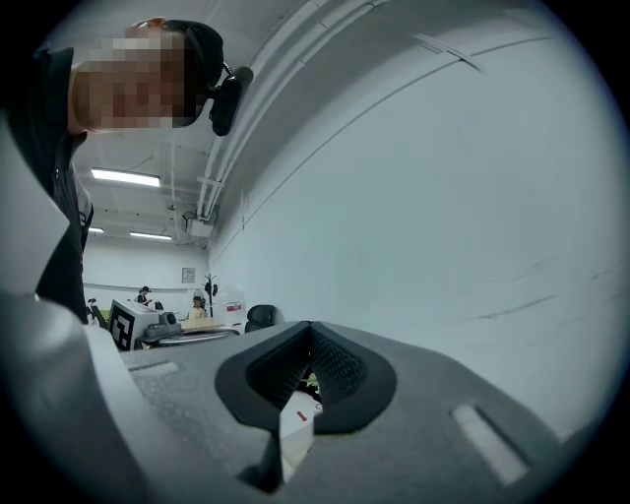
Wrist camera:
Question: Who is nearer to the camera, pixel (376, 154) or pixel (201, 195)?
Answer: Pixel (376, 154).

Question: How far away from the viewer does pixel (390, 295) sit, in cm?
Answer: Around 55.1 centimetres.

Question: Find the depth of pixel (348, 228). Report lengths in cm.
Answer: Around 72.1 centimetres.

